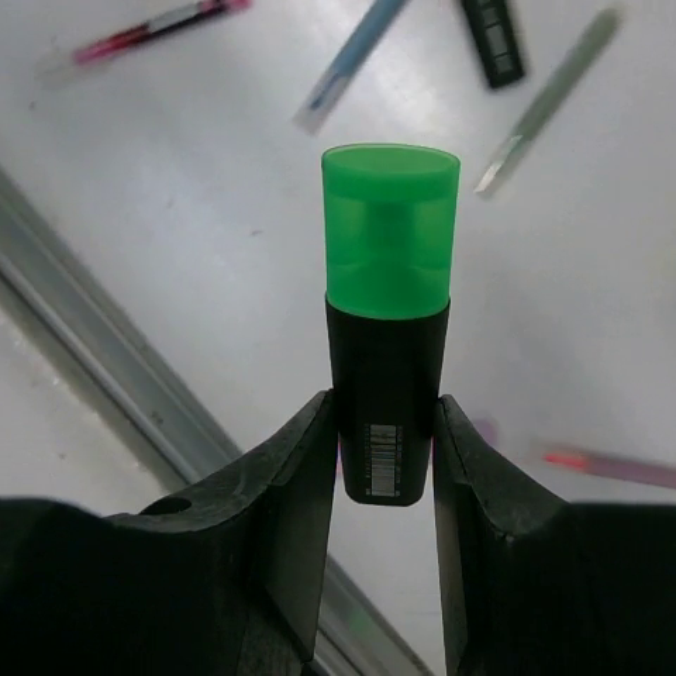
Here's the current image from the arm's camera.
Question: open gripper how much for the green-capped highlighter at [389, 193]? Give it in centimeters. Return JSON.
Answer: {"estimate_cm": 2.5}

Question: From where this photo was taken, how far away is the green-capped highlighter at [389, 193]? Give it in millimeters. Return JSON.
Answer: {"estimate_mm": 99}

